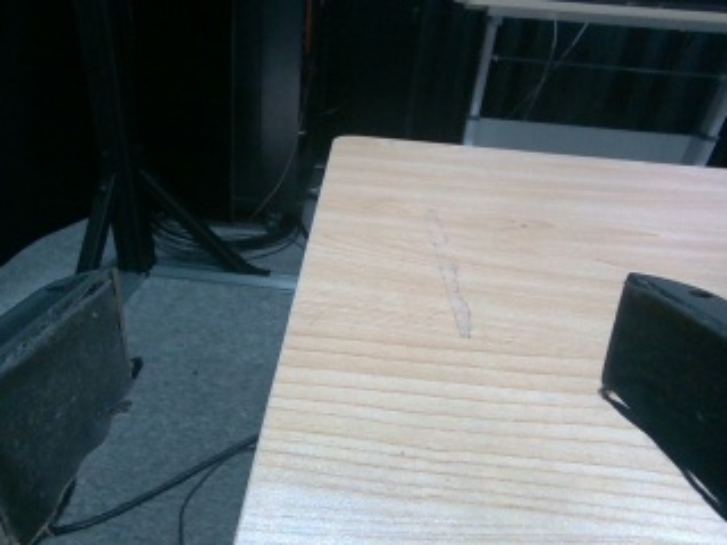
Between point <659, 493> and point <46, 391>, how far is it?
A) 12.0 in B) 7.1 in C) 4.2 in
B)
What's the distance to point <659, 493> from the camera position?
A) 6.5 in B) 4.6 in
A)
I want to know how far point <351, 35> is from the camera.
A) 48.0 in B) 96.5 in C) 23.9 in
A)
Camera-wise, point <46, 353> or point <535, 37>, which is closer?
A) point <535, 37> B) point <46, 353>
B)
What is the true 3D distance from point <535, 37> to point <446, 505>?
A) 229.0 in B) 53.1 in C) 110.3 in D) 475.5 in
B)
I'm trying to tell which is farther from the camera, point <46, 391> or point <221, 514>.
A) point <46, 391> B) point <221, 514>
B)
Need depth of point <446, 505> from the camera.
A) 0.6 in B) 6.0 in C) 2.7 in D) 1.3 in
B)
